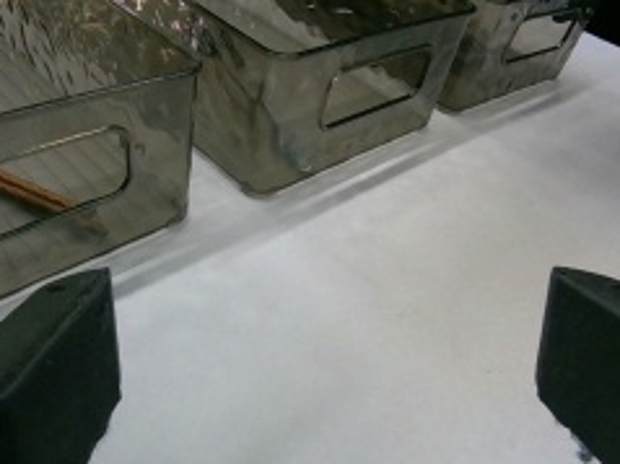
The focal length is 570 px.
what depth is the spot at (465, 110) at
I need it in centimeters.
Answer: 39.9 centimeters
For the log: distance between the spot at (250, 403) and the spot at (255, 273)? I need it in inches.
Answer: 2.5 inches
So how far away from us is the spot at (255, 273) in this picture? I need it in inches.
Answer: 9.6 inches
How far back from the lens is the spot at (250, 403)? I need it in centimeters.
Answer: 19.7 centimeters
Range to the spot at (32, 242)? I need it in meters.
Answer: 0.202 meters
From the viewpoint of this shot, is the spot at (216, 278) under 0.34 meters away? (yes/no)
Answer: yes
